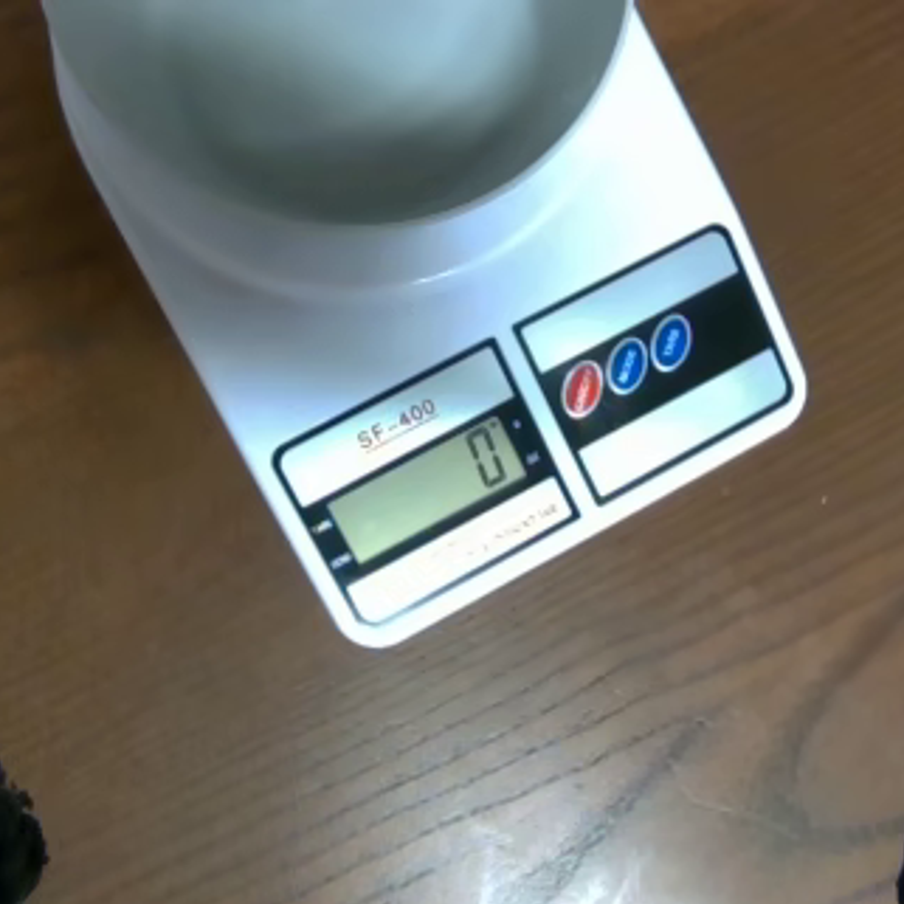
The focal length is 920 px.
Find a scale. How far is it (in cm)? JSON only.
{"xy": [680, 195], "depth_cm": 25.3}
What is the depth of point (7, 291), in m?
0.25
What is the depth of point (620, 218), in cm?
25.0
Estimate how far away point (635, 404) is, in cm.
25.6
